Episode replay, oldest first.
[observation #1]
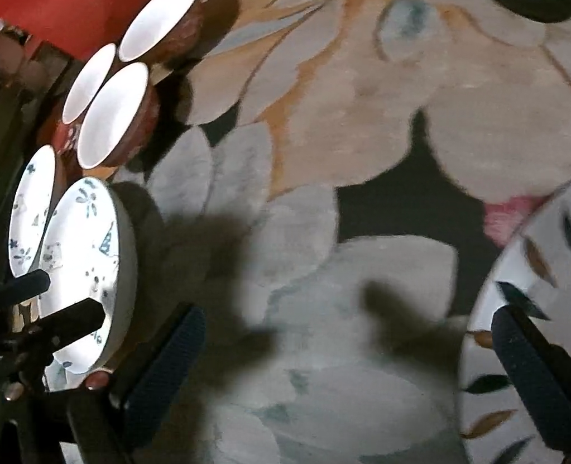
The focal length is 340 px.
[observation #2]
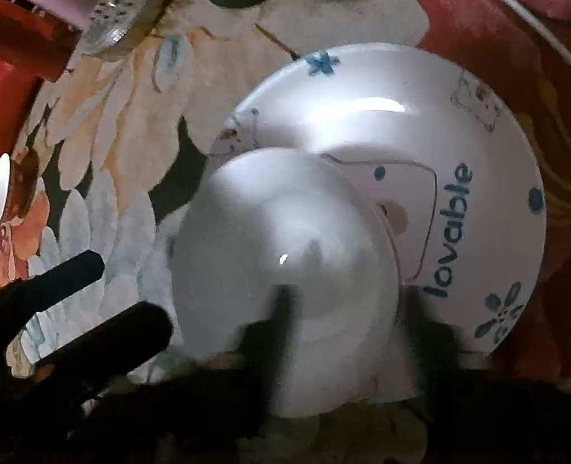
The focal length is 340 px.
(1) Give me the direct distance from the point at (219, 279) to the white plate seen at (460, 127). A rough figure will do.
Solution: About 0.15 m
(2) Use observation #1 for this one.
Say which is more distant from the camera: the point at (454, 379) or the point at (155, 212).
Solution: The point at (155, 212)
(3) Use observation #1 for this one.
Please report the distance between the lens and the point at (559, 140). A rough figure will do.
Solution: About 0.15 m
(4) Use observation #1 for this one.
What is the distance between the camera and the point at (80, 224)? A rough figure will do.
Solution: About 0.33 m
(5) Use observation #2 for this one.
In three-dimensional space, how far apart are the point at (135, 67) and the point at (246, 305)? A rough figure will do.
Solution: About 0.32 m
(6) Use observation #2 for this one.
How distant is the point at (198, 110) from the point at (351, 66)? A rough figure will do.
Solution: About 0.16 m
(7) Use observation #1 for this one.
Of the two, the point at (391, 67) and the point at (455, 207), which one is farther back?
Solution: The point at (391, 67)
